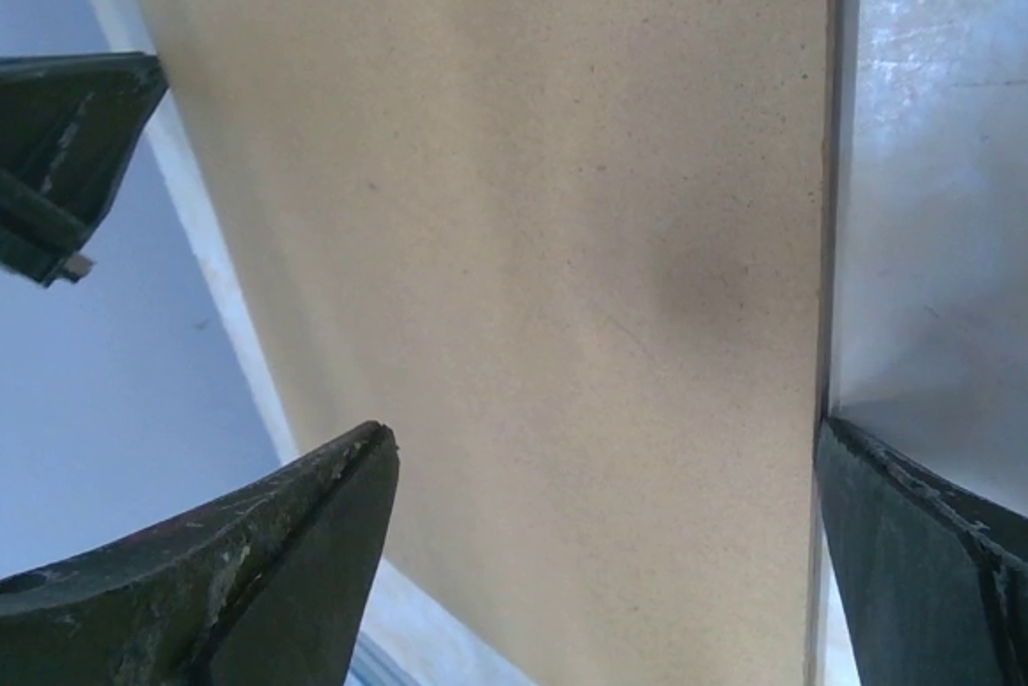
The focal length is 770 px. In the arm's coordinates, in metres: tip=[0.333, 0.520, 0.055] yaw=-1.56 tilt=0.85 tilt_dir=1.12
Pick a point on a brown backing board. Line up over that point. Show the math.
Brown backing board: pixel (500, 84)
Spot straight below the gripper: (700, 375)
Error right in the image ≈ -0.058 m
Error up in the image ≈ 0.053 m
Image right, in the arm's axes = (cos(yaw), sin(yaw)) = (cos(-1.56), sin(-1.56)) = (0.011, -1.000)
Image up, in the arm's axes = (-sin(yaw), cos(yaw)) = (1.000, 0.011)
Move = error right × image right + error up × image up = -0.058 × (0.011, -1.000) + 0.053 × (1.000, 0.011) = (0.052, 0.059) m
New position = tip + move = (0.333, 0.520) + (0.052, 0.059) = (0.385, 0.579) m
Length of the move = √(0.052² + 0.059²) = 0.079 m
Lined up before moving (within 0.02 m)? 0.079 ≥ 0.02, so no
